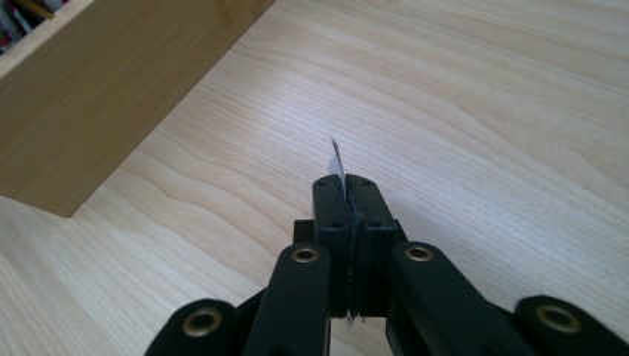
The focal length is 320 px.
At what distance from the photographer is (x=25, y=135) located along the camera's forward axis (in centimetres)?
15.1

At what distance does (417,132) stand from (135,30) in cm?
16.0

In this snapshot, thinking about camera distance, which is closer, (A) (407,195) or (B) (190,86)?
(A) (407,195)

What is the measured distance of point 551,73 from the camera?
176 mm

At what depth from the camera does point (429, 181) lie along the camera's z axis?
0.162m

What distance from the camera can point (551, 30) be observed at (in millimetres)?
188

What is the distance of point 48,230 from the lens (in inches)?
7.42

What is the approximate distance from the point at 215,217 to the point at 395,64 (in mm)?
139

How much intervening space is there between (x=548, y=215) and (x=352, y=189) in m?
0.107

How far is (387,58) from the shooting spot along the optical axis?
7.86 inches

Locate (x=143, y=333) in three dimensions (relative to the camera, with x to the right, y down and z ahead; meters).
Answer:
(-0.083, 0.075, 0.155)

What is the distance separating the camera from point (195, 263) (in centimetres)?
16.5

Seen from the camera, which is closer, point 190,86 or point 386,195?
point 386,195

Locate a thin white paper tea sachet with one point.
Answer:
[337,160]

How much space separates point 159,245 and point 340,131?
117mm

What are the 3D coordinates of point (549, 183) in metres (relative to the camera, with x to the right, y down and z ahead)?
(0.112, 0.003, 0.152)

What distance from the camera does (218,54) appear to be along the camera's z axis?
0.221 meters

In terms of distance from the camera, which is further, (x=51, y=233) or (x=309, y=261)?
(x=51, y=233)
